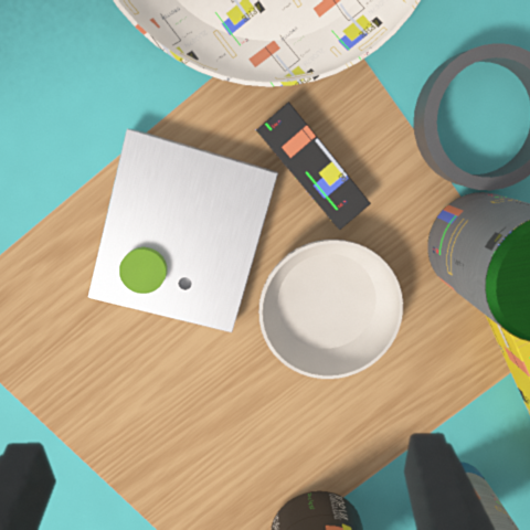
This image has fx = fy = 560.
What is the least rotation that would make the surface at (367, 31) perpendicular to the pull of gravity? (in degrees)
39°
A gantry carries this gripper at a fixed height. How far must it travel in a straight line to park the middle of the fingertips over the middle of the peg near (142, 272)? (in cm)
7 cm
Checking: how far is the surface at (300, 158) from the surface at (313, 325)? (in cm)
12 cm
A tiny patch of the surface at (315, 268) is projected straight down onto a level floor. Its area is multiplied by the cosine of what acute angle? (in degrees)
0°
